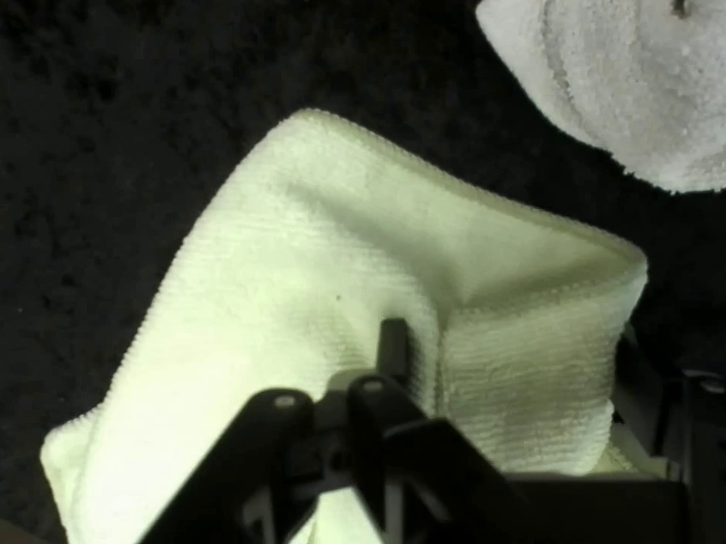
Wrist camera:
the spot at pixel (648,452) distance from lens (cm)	13
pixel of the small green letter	not found
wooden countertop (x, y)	not in the image
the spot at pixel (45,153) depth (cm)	21
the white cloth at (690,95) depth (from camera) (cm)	13
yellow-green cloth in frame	Y
